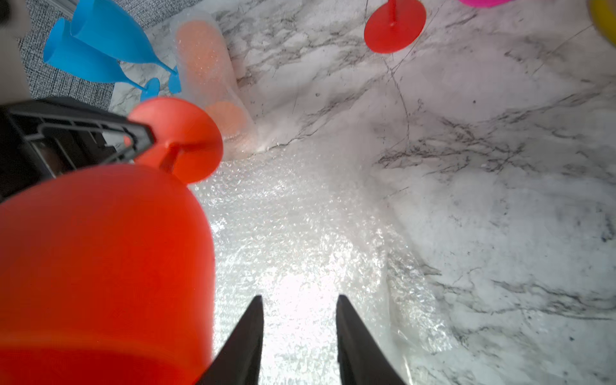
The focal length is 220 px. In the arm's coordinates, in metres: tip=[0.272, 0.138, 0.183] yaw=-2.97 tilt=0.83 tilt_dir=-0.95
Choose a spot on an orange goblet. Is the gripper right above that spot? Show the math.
Orange goblet: at (200, 56)
Where the gripper would land: (365, 272)
Offset right in the image ≈ -0.222 m
Offset up in the image ≈ 0.298 m
Image right, in the arm's axes = (cos(yaw), sin(yaw)) = (cos(-2.97), sin(-2.97)) = (-0.985, -0.171)
Image up, in the arm's axes = (-sin(yaw), cos(yaw)) = (0.171, -0.985)
Move = offset right * image right + offset up * image up = -0.222 * (-0.985, -0.171) + 0.298 * (0.171, -0.985) = (0.270, -0.256) m
New position = tip + move = (0.272, 0.138) + (0.270, -0.256) = (0.542, -0.118) m
Length of the move = sqrt(0.270^2 + (-0.256)^2) = 0.372 m
Lined up (within 0.02 m)? 0.372 >= 0.02, so no
